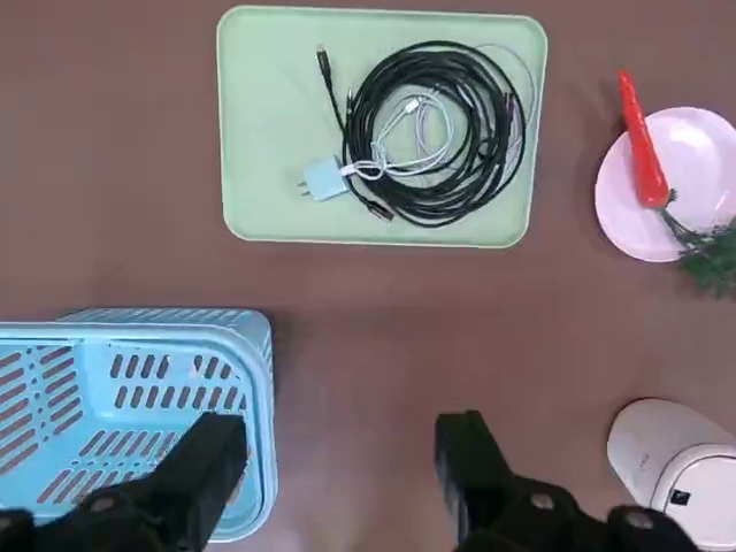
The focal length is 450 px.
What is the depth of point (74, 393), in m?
0.581
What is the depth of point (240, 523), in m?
0.457
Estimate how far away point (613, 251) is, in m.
0.567
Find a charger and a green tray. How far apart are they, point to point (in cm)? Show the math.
Charger: pixel (324, 179), depth ~ 54.4 cm
Green tray: pixel (266, 125), depth ~ 53.0 cm
Gap in the image plane ~ 9.3 cm
Depth gap = 54.4 - 53.0 = 1.4 cm
Distance = sqrt(gap in the image plane**2 + depth gap**2) = sqrt(9.3**2 + 1.4**2) = 9.4 cm
